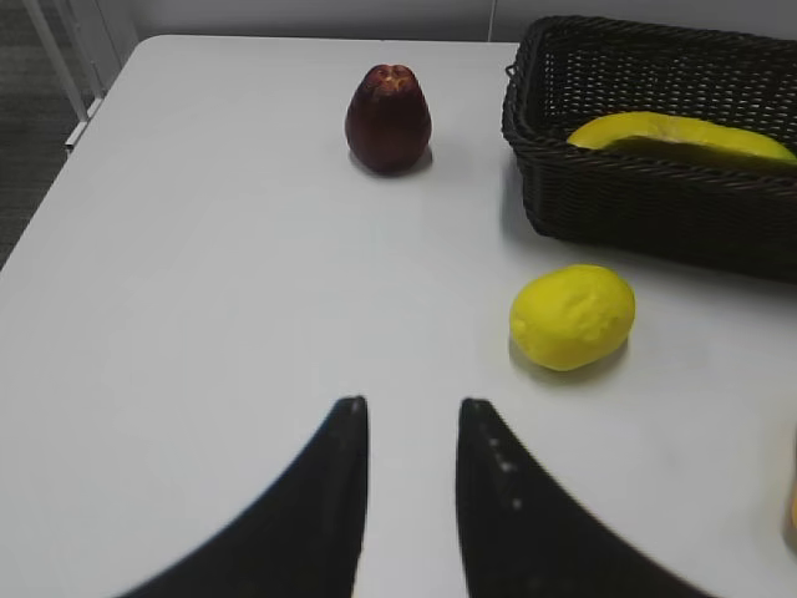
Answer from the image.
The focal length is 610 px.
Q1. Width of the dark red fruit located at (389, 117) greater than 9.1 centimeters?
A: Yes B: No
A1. B

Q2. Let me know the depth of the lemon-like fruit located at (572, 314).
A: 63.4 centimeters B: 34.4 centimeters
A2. B

